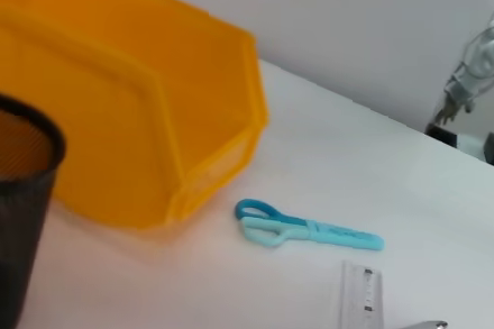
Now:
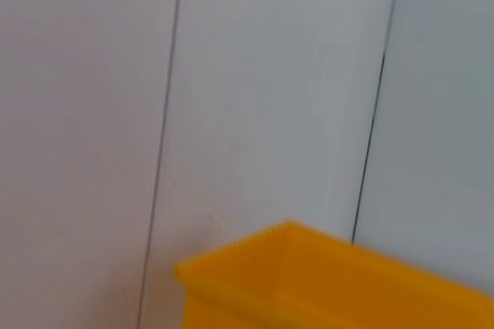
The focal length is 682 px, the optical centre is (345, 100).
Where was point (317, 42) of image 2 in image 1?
out of view
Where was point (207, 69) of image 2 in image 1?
out of view
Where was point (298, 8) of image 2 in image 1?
out of view
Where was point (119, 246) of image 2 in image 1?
out of view
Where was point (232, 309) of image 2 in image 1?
out of view
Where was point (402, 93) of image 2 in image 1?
out of view
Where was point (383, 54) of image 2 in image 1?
out of view
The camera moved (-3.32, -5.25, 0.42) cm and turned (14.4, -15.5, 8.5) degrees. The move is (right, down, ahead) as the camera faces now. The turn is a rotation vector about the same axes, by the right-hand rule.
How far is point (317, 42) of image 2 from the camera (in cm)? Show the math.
Same point in image 1: out of view, so can't triangulate
Depth by eye ≈ 68.6 cm
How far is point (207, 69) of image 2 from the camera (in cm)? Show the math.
Same point in image 1: out of view, so can't triangulate
Depth by eye ≈ 53.3 cm
